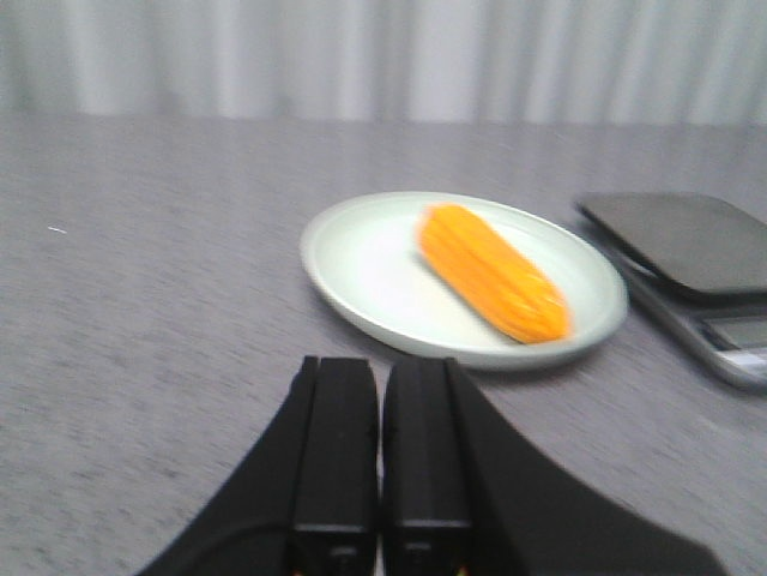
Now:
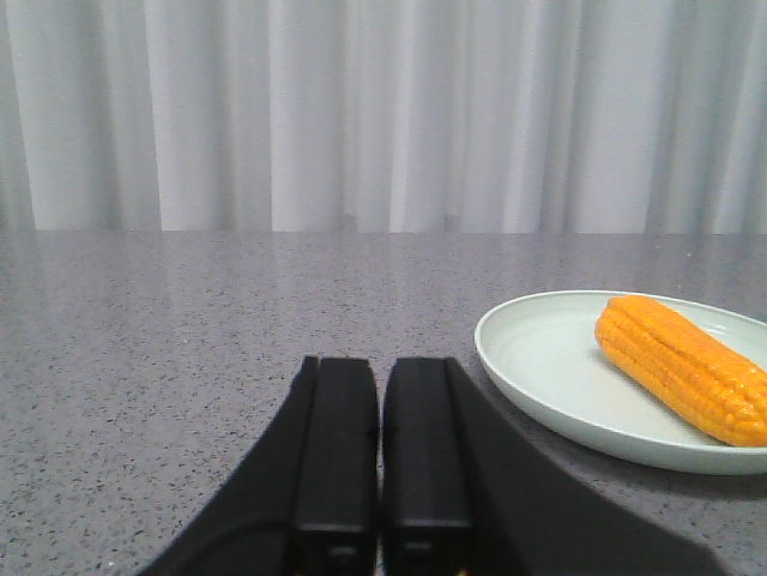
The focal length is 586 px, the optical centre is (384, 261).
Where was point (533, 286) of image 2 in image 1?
[365, 182]
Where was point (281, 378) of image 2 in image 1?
[103, 302]
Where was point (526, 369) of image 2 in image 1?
[354, 276]
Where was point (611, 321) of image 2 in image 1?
[431, 230]
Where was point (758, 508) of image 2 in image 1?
[532, 392]
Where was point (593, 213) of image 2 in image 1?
[425, 100]
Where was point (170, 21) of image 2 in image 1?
out of view
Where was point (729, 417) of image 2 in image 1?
[516, 318]
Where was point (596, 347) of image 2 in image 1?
[417, 249]
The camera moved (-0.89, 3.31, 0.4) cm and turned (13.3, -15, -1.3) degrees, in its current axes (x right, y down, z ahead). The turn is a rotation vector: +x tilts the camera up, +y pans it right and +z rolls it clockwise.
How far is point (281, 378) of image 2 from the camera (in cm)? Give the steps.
In image 1: (103, 302)
Lens distortion: small
Without the rotation = (103, 302) rotated by (-13.3, 15, 1.3) degrees = (265, 430)
Shift in y = 430 − 378 = 52 px
Pixels from centre = 430 − 261 = 169 px
Depth = (focal length × move down − pixels from centre × move ahead) / shift = (586 × 3.31 − 169 × 0.4) / 52 = (1939.66 − 67.6) / 52 = 1872.06 / 52 = 36.0 cm
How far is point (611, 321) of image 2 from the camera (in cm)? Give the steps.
In image 1: (431, 230)
Lens distortion: small
Without the rotation = (431, 230) rotated by (-13.3, 15, 1.3) degrees = (594, 373)
Shift in y = 373 − 321 = 52 px
Pixels from centre = 373 − 261 = 112 px
Depth = (focal length × move down − pixels from centre × move ahead) / shift = (586 × 3.31 − 112 × 0.4) / 52 = (1939.66 − 44.8) / 52 = 1894.86 / 52 = 36.4 cm
